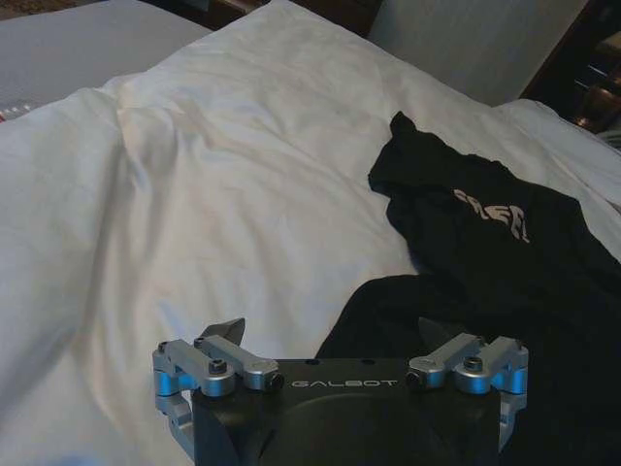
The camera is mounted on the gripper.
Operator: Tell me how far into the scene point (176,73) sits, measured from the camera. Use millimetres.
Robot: 552
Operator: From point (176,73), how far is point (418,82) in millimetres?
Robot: 895
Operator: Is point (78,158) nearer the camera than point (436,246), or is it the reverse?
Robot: point (78,158)
